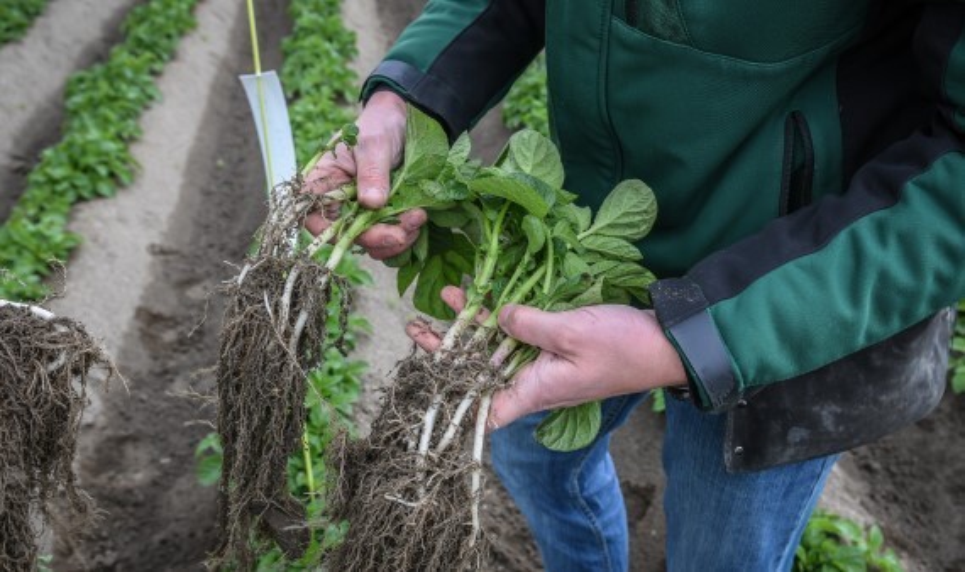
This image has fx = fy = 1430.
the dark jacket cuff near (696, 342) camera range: 87.9 cm
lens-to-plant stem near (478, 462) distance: 93.8 cm
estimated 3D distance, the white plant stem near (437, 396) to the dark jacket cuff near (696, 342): 17.6 cm
